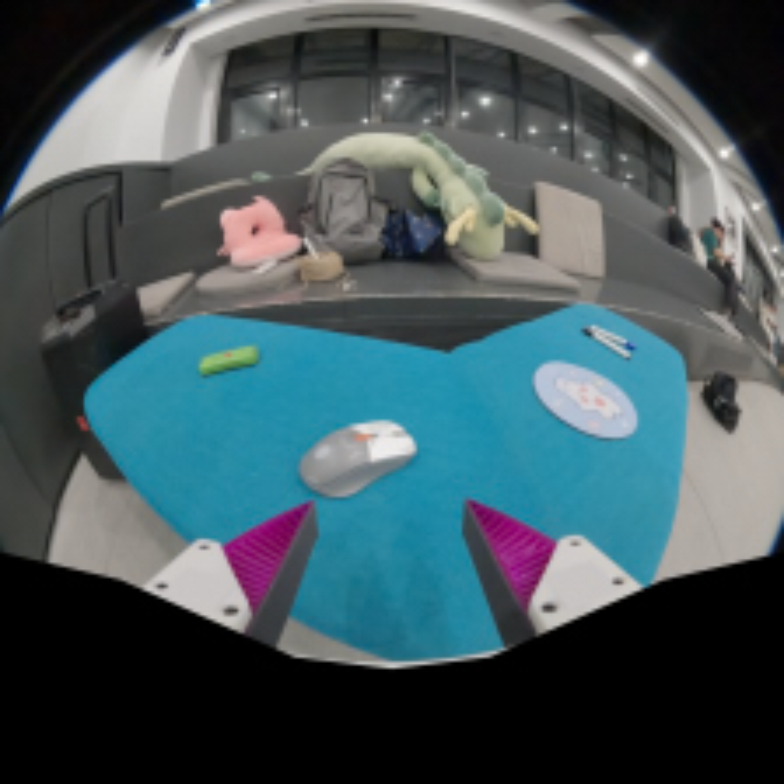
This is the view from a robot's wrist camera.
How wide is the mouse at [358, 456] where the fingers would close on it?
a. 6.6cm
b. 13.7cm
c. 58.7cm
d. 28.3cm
a.

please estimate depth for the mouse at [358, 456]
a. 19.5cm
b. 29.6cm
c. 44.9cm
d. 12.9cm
b.

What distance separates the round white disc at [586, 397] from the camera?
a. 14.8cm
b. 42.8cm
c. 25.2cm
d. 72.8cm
b.

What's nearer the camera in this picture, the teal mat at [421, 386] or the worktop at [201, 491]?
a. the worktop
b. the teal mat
a.

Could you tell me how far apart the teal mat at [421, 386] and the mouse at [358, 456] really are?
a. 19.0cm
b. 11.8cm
a.

